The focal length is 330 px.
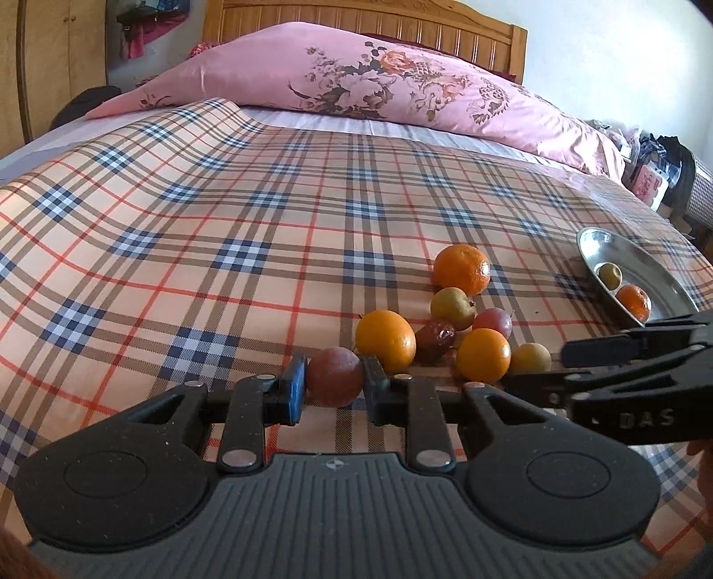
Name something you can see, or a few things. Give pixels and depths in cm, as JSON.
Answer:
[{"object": "pink floral pillow", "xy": [379, 84], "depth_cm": 67.5}, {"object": "plaid sheet", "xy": [222, 222], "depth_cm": 28.3}, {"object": "wooden headboard", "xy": [356, 19], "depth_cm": 145.1}, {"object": "dark red round fruit", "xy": [334, 377], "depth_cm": 12.9}]

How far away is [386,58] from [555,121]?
1.851 feet

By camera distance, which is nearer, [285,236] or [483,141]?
[285,236]

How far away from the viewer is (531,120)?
75.2 centimetres

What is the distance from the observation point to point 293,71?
0.655m

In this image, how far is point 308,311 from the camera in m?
0.213

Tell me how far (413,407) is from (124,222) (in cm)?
29.3

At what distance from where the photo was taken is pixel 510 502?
0.043 metres

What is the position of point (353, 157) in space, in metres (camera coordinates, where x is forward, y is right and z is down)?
(0.449, 0.019, -0.176)

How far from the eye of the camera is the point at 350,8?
1.409 metres

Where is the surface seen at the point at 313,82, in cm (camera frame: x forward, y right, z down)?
(66.5, -6.2, -45.8)

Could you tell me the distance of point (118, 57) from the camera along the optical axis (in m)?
1.474

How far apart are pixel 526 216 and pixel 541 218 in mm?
29

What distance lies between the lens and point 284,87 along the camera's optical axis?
0.668 m

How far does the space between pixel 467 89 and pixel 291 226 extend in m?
0.728

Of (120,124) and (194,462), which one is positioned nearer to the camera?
(194,462)

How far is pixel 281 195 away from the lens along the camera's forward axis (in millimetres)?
339
